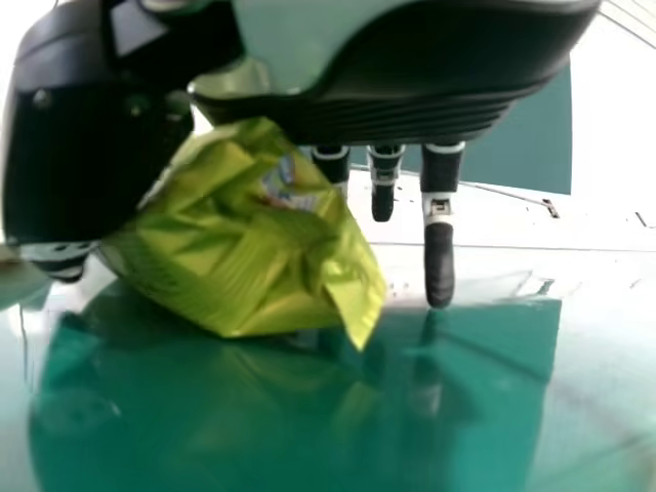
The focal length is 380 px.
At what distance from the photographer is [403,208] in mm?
507

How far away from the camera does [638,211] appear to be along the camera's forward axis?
2.438 ft

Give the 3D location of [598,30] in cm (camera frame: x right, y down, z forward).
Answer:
(56.4, -49.2, 68.7)

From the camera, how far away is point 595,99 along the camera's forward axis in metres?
0.684

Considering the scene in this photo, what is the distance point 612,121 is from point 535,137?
268 mm

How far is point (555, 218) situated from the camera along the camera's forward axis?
1.945 feet

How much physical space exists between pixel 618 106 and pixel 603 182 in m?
0.200

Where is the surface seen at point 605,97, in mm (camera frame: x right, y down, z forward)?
(554, -323, 696)

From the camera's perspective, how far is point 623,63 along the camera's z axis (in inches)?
28.26

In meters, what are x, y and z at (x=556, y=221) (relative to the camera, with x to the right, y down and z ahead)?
(0.341, -0.040, 0.589)

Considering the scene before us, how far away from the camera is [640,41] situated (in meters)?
0.743

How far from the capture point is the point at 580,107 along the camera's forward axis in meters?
0.670

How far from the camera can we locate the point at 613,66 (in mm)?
706

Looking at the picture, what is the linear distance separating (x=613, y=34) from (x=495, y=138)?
0.519 meters

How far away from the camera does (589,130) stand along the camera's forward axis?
0.680m
